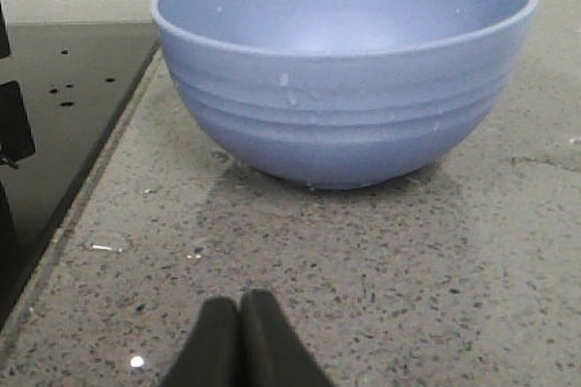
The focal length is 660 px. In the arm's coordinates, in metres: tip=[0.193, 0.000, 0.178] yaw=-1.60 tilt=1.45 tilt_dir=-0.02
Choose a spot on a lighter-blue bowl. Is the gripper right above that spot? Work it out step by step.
Lighter-blue bowl: pixel (347, 62)
Going straight down, the gripper lands: below the image
Gap right in the image ≈ 0.035 m
Gap up in the image ≈ 0.102 m
Image right, in the arm's axes = (cos(yaw), sin(yaw)) = (cos(-1.60), sin(-1.60)) = (-0.029, -1.000)
Image up, in the arm's axes = (-sin(yaw), cos(yaw)) = (1.000, -0.029)
Move = gap right × image right + gap up × image up = 0.035 × (-0.029, -1.000) + 0.102 × (1.000, -0.029) = (0.101, -0.038) m
Target = tip + move = (0.193, 0.000) + (0.101, -0.038) = (0.294, -0.038) m
Length of the move = √(0.101² + (-0.038)²) = 0.108 m
Lined up (within 0.02 m)? 0.108 ≥ 0.02, so no
